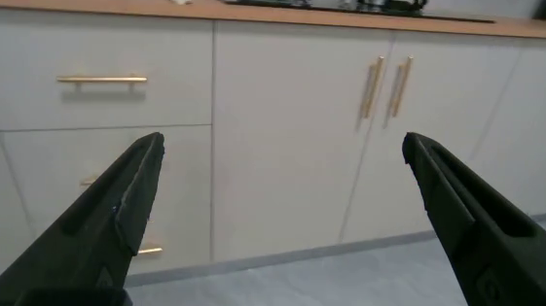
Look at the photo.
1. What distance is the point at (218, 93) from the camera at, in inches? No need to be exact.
Its depth is about 29 inches.
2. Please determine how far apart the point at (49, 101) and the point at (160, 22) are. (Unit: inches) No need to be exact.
roughly 11 inches
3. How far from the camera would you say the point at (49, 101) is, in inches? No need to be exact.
The depth is 24 inches.
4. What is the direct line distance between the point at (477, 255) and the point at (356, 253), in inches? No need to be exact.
Straight line: 46 inches.
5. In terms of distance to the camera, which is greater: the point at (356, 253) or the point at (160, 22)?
Looks like the point at (356, 253).
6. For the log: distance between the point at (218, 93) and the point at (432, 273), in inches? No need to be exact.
I get 38 inches.
